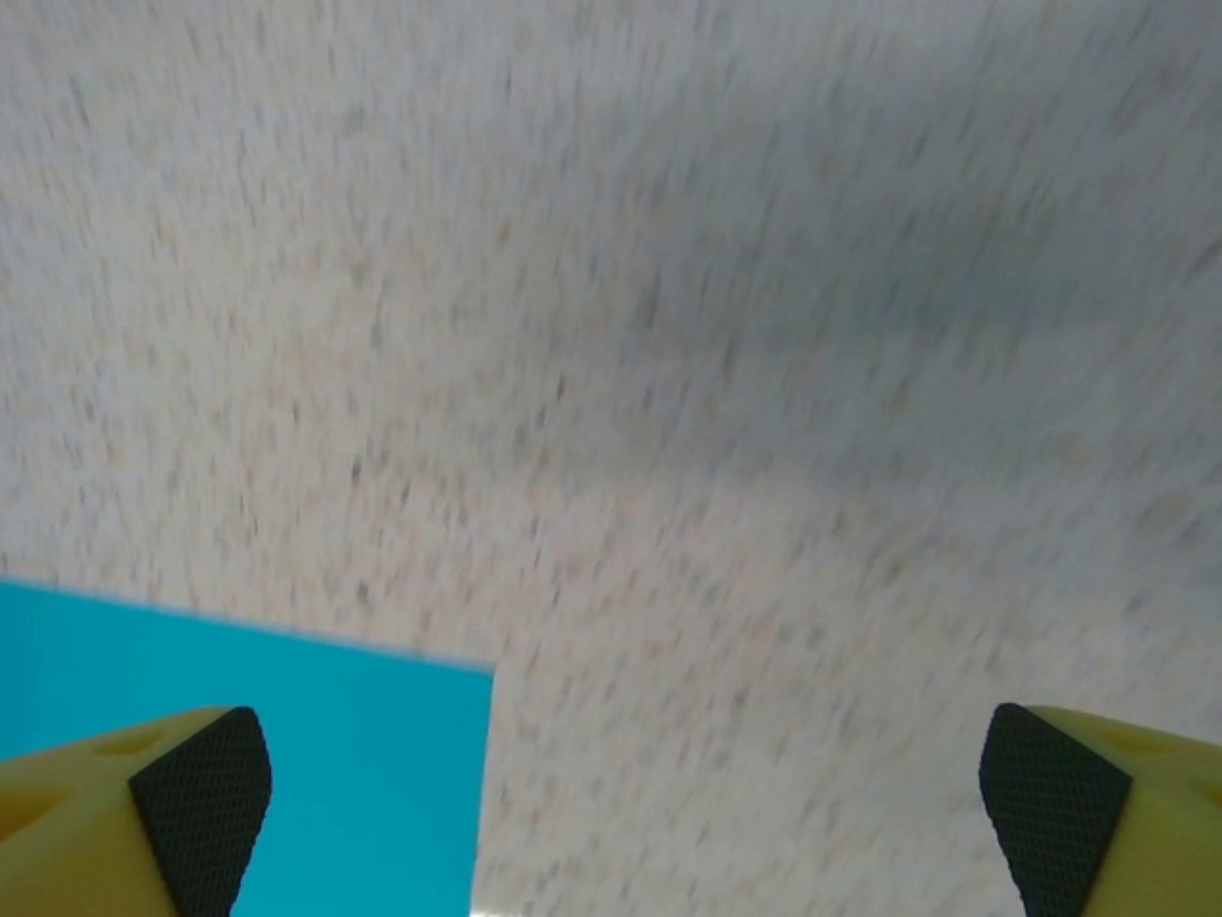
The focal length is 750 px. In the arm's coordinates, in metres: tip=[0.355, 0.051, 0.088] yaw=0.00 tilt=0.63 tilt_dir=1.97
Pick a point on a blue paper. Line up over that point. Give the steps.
Blue paper: at (375, 736)
Going straight down, the gripper lands at: (719, 658)
Error right in the picture ≈ -0.090 m
Error up in the picture ≈ -0.022 m
Picture right, in the arm's axes = (cos(yaw), sin(yaw)) = (cos(0.00), sin(0.00)) = (1.000, 0.000)
Picture up, in the arm's axes = (-sin(yaw), cos(yaw)) = (0.000, 1.000)
Move = error right * picture right + error up * picture up = -0.090 * (1.000, 0.000) + (-0.022) * (0.000, 1.000) = (-0.090, -0.022) m
Goal = tip + move = (0.355, 0.051) + (-0.090, -0.022) = (0.265, 0.029) m
Length of the move = sqrt((-0.090)^2 + (-0.022)^2) = 0.093 m
Already lined up (within 0.02 m)? 0.093 >= 0.02, so no
